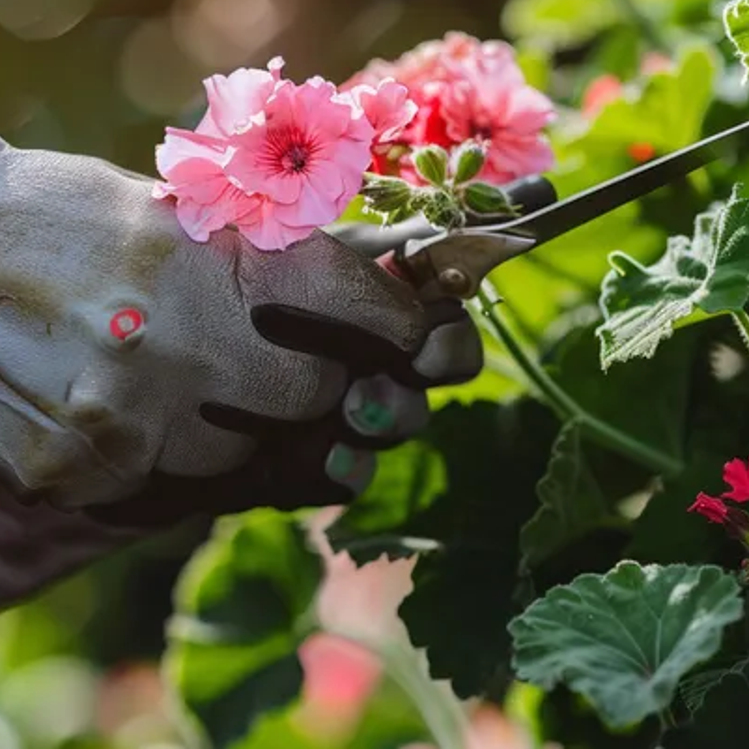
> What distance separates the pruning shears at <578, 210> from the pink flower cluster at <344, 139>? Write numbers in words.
Six centimetres
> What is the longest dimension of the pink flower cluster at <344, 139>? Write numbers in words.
Ten centimetres
